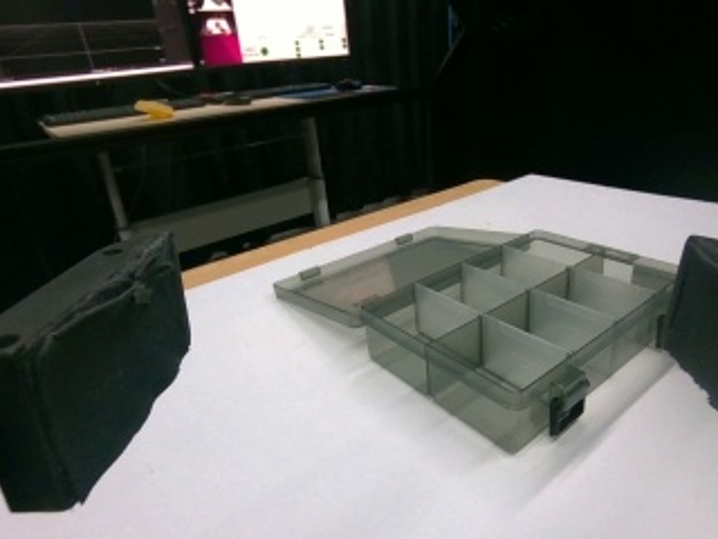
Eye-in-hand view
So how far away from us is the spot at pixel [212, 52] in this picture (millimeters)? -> Around 1647 mm
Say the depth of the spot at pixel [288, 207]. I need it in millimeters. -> Around 1948 mm
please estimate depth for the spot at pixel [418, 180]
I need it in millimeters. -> Around 2675 mm
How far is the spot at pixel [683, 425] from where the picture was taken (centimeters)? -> Around 25.0 cm
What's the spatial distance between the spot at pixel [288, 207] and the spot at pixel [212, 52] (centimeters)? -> Around 60.0 cm
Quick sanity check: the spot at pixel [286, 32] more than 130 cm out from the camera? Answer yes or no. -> Yes
